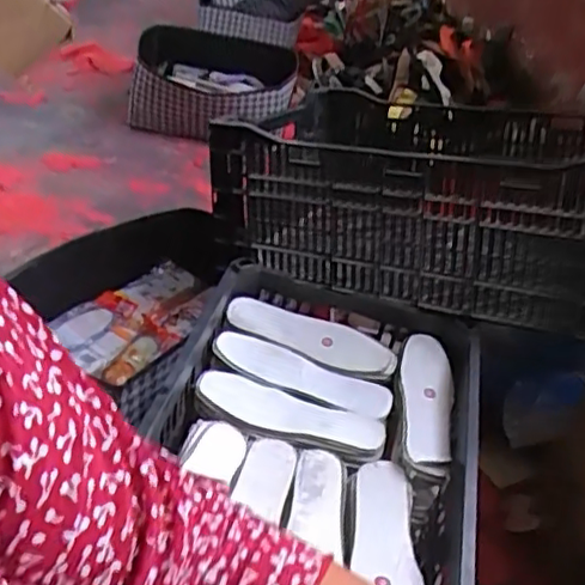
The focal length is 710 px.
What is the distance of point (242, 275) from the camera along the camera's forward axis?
1008mm

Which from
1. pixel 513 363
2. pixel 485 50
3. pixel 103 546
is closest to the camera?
pixel 103 546

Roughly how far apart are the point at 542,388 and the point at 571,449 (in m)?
0.090

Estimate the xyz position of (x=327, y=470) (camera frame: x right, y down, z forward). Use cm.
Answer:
(3.9, 20.1, 81.1)

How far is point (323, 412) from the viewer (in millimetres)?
887

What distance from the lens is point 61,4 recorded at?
57.94 inches

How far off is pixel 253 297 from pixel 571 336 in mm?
422

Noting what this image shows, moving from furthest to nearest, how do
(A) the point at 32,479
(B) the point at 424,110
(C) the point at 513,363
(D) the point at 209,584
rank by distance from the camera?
(B) the point at 424,110
(C) the point at 513,363
(D) the point at 209,584
(A) the point at 32,479

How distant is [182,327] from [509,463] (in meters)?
0.581

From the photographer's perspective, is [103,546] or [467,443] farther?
[467,443]

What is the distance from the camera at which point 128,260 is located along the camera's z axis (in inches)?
53.48

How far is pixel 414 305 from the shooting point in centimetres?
96.5

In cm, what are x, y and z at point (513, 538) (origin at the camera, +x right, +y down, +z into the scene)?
(31.6, 35.2, 103.0)

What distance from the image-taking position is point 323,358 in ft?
3.098

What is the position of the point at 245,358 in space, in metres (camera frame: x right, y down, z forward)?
(-0.061, 0.086, 0.937)

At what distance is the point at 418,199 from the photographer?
940 millimetres

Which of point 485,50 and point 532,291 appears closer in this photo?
point 532,291

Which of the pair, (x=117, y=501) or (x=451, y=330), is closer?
(x=117, y=501)

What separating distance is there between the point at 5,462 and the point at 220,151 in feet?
2.846

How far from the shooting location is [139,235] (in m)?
1.323

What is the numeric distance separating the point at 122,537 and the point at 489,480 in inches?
36.49

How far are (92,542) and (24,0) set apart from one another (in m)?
1.276

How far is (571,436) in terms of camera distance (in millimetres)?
975
